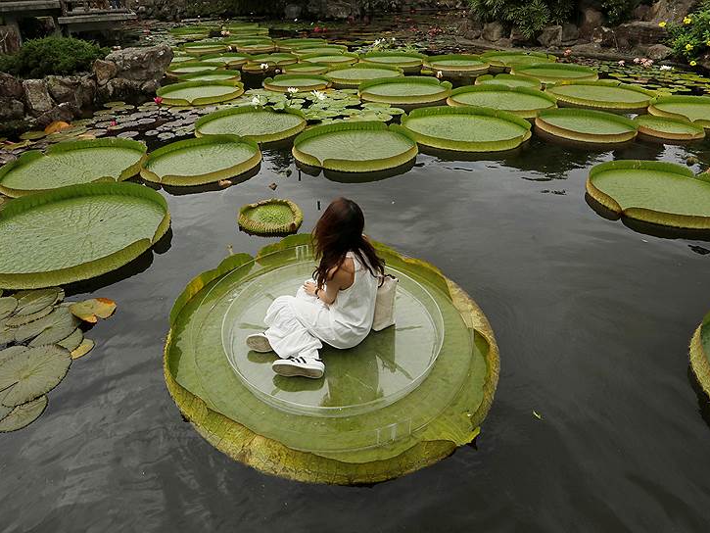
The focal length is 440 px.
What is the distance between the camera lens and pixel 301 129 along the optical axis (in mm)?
8371

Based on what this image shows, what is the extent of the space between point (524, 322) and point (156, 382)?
3243 millimetres

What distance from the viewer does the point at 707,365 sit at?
3248 mm

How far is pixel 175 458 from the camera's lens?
9.90ft

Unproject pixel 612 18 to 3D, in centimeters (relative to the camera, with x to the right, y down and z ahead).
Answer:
(912, -879, 1551)

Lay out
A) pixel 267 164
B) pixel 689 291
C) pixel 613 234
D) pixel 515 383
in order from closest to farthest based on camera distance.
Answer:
1. pixel 515 383
2. pixel 689 291
3. pixel 613 234
4. pixel 267 164

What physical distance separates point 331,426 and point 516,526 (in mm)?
1252

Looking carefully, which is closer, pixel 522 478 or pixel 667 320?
pixel 522 478

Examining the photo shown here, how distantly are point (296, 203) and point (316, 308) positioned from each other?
10.3 feet

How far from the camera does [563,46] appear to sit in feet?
53.5

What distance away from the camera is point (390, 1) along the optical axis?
27.4 meters

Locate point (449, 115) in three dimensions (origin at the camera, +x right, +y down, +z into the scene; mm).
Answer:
(1849, -2972, 8663)

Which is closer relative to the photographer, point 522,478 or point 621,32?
point 522,478

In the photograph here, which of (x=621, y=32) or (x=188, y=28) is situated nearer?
(x=621, y=32)

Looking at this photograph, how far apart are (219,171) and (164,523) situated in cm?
496

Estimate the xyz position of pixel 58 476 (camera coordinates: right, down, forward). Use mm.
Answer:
(-1912, 1355, 2891)

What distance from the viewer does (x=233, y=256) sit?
4.35 m

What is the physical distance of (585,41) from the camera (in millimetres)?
16300

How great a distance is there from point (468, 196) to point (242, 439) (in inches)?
186

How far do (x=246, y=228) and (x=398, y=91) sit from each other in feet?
21.7

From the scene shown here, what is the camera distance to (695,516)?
8.42ft

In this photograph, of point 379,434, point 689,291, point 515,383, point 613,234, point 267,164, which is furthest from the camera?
point 267,164

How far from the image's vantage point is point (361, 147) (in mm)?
7382
